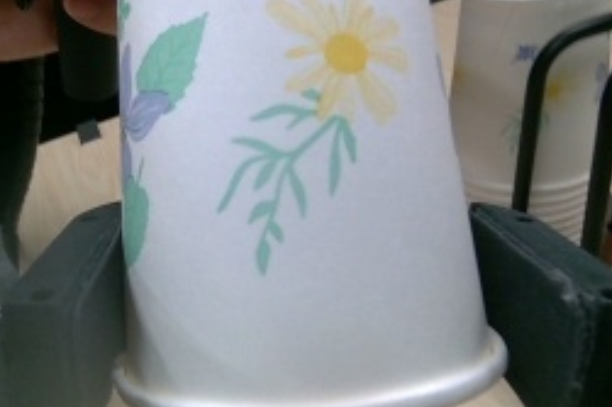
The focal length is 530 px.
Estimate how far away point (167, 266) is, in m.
0.063
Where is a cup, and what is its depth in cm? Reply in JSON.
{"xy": [308, 330], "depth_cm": 5.7}
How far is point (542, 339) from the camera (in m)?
0.066
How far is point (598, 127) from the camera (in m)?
0.162
